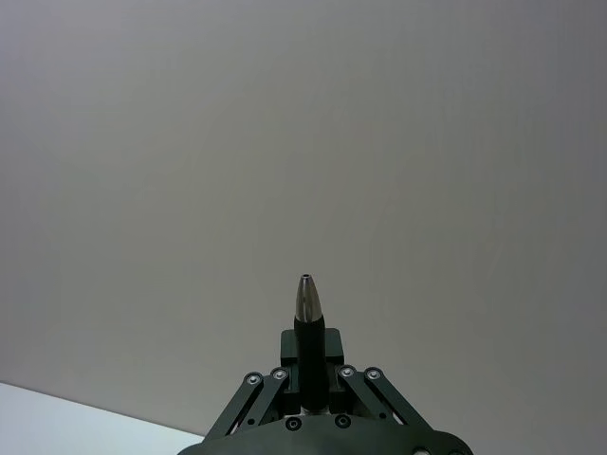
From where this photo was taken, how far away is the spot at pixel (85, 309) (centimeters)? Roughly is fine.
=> 49
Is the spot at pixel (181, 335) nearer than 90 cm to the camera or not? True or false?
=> True
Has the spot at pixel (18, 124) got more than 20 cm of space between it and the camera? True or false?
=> True
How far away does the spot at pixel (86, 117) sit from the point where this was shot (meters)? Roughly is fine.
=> 0.40
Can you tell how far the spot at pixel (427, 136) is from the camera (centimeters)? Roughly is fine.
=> 26
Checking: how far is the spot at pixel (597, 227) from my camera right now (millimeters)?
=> 234
